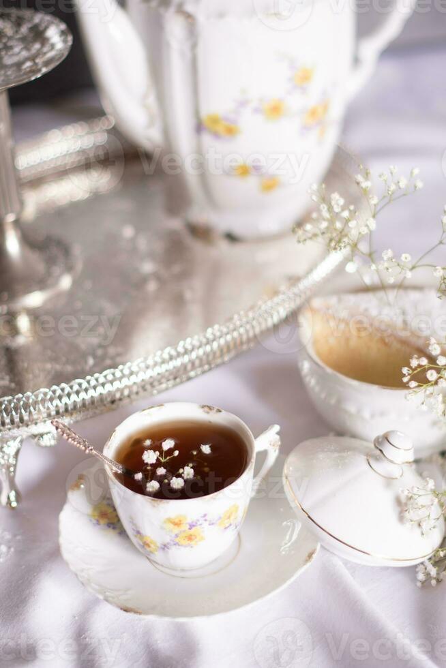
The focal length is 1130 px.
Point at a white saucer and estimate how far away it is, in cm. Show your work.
Position in the image: (170, 594)
Edge pixels: (61, 549), (311, 561)
Apparent size = sqrt((311 - 61)**2 + (561 - 549)**2) = 250 px
True size ~ 13.3 cm
Depth = focal length * true size / apparent size = 1130 * 13.3 / 250 = 60.1 cm
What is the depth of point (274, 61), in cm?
72.5
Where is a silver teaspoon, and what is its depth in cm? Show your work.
Position in the image: (92, 450)
Edge pixels: (51, 422), (140, 480)
Apparent size = sqrt((140 - 51)**2 + (480 - 422)**2) = 106 px
True size ~ 5.6 cm
Depth = focal length * true size / apparent size = 1130 * 5.6 / 106 = 59.7 cm
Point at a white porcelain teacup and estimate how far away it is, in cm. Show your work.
Position in the image: (188, 517)
Edge pixels: (158, 566), (222, 410)
Apparent size = sqrt((222 - 158)**2 + (566 - 410)**2) = 169 px
True size ~ 8.7 cm
Depth = focal length * true size / apparent size = 1130 * 8.7 / 169 = 58.2 cm
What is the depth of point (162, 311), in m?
0.765
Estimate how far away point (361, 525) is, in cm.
58.0
